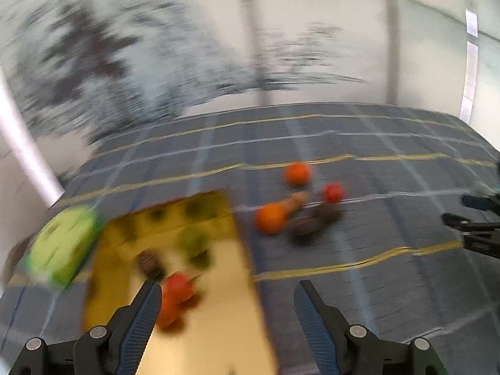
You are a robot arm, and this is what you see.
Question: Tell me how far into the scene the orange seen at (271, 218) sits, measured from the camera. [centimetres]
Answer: 28.3 cm

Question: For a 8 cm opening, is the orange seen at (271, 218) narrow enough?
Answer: yes

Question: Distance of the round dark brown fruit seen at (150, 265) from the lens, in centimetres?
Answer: 27.2 cm

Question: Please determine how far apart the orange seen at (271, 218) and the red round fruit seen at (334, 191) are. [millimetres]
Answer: 102 mm

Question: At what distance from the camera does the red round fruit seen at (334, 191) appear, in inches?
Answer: 11.9 in

